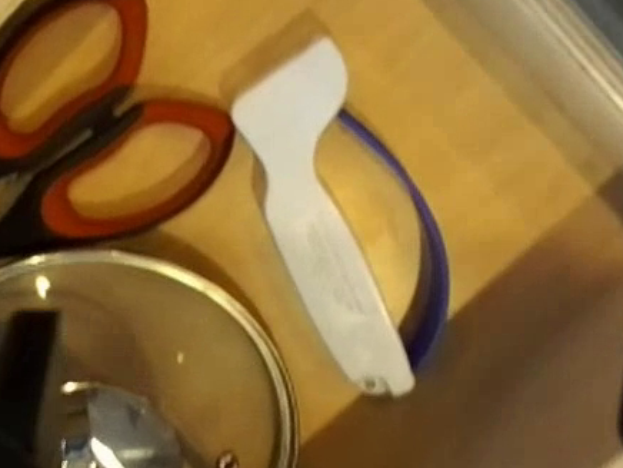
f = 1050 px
Give the 3D distance separating the point at x=507, y=73 and the point at x=65, y=397. Answer in millimeters.
The point at x=507, y=73 and the point at x=65, y=397 are 214 millimetres apart.
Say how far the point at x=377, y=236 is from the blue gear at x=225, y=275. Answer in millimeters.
I don't see any blue gear in this image.
depth from camera for the scissors at x=25, y=215
Answer in millimeters.
Relative to the camera, the scissors at x=25, y=215 sit at a depth of 410 millimetres.
